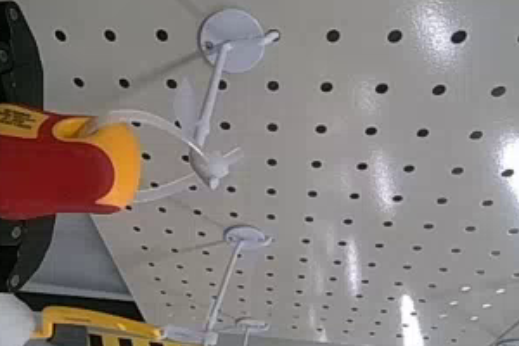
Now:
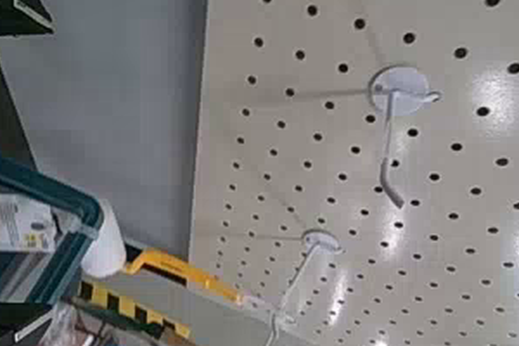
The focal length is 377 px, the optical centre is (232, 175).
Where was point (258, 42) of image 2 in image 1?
[60, 36]
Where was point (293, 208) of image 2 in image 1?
[199, 210]
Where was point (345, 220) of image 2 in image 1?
[257, 206]
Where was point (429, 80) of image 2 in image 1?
[258, 17]
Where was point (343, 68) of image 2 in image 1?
[162, 35]
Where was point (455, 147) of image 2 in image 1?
[326, 88]
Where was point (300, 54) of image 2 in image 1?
[109, 34]
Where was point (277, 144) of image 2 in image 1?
[144, 146]
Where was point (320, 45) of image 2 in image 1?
[125, 16]
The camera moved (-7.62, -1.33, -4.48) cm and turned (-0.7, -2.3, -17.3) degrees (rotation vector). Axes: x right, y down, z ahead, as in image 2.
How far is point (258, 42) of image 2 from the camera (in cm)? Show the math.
In image 1: (60, 36)
Lens distortion: small
Without the rotation = (60, 36) rotated by (0.7, 2.3, 17.3) degrees = (126, -9)
Disparity in x = 126 - 258 = -132 px
Pixels from centre = 126 - 232 = -106 px
Depth = (focal length * move right - pixels from centre * move ahead) / disparity = (377 * (-7.62) - (-106) * (-4.48)) / (-132) = (-2872.74 - 474.88) / (-132) = -3347.62 / (-132) = 25.4 cm
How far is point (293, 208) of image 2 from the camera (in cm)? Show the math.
In image 1: (199, 210)
Lens distortion: small
Without the rotation = (199, 210) rotated by (0.7, 2.3, 17.3) degrees = (206, 196)
Disparity in x = 206 - 293 = -87 px
Pixels from centre = 206 - 232 = -26 px
Depth = (focal length * move right - pixels from centre * move ahead) / disparity = (377 * (-7.62) - (-26) * (-4.48)) / (-87) = (-2872.74 - 116.48) / (-87) = -2989.22 / (-87) = 34.4 cm
